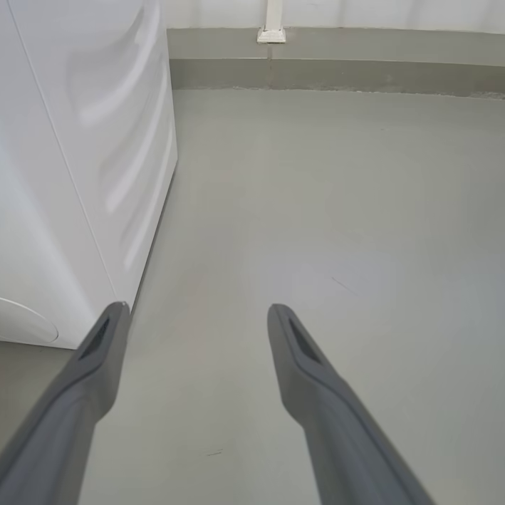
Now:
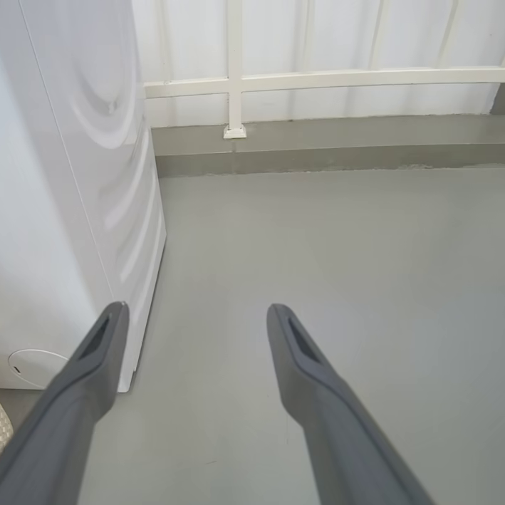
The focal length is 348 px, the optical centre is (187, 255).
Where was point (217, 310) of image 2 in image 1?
[234, 255]
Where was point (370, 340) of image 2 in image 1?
[428, 309]
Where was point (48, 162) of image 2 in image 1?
out of view
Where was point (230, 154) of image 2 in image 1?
[264, 62]
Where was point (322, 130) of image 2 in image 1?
[379, 41]
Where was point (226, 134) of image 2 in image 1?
[260, 36]
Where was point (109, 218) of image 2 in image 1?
[90, 113]
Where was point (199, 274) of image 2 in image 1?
[214, 209]
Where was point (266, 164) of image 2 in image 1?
[305, 79]
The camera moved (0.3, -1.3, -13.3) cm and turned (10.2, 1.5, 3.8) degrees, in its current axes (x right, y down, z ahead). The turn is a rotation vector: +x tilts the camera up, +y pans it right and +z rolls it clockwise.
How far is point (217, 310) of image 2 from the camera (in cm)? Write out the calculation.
Match in image 1: (234, 255)
Lens distortion: small
With the camera's turn undone = (234, 255) rotated by (-10.2, -1.5, -3.8) degrees = (227, 315)
Parallax in x = 227 - 217 = 10 px
Pixels from centre = 227 - 187 = 40 px
Depth = (focal length * move right - pixels from centre * move ahead) / parallax = (348 * 0.3 - 40 * (-13.3)) / 10 = (104.4 - (-532)) / 10 = 636.4 / 10 = 63.6 cm
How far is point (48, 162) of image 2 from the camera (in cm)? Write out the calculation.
Match in image 1: out of view, so can't triangulate
Depth by eye: about 29.4 cm
